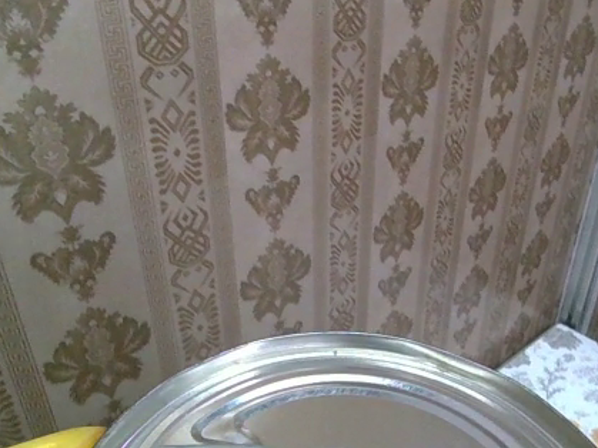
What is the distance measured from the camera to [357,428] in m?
0.096

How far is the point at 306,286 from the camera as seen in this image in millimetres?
470

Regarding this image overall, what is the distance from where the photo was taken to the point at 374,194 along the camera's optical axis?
1.582 feet

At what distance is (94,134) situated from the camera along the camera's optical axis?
1.041 feet

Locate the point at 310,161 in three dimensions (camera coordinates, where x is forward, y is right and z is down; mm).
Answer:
(423, 9, -46)

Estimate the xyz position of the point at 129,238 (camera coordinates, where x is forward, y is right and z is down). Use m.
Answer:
(0.353, -0.104, 0.010)

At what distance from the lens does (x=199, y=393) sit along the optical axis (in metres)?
0.103

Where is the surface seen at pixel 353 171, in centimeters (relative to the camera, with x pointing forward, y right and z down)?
(45.5, 4.5, -4.2)

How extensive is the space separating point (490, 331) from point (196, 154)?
1.746ft

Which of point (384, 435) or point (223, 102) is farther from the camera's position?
point (223, 102)

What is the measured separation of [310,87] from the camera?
39.7 centimetres

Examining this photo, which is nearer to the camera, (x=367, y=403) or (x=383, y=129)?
(x=367, y=403)

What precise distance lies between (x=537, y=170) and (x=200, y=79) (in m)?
0.463

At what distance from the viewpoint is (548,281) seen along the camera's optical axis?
80.1 centimetres

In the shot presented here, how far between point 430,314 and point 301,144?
29.8cm

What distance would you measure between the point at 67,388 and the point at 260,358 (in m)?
0.301

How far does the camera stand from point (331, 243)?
0.470 meters

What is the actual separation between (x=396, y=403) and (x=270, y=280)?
34.5 centimetres

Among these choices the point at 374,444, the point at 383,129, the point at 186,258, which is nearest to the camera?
the point at 374,444

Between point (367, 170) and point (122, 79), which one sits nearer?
point (122, 79)

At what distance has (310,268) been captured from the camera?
1.529ft

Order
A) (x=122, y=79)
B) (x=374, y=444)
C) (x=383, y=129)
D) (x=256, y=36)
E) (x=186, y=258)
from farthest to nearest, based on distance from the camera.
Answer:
1. (x=383, y=129)
2. (x=186, y=258)
3. (x=256, y=36)
4. (x=122, y=79)
5. (x=374, y=444)

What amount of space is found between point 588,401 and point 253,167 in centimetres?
58.4
